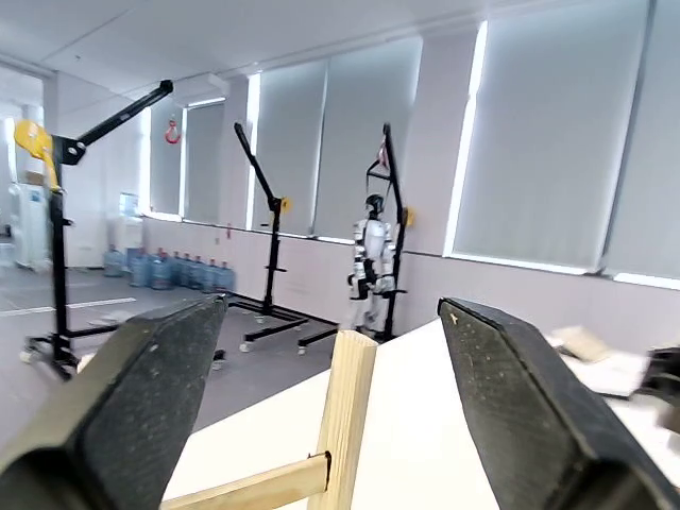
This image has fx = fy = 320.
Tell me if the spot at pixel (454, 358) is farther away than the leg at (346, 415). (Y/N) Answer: N
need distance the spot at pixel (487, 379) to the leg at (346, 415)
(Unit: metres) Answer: The distance of the spot at pixel (487, 379) from the leg at (346, 415) is about 0.092 metres.
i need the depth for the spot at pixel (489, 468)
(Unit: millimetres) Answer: The spot at pixel (489, 468) sits 70 millimetres from the camera.
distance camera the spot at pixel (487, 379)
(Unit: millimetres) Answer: The range from the camera to the spot at pixel (487, 379) is 72 millimetres.
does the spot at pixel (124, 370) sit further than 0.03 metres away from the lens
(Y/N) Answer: Y
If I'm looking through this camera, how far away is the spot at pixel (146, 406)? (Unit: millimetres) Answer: In this image, the depth of the spot at pixel (146, 406) is roughly 61 millimetres.
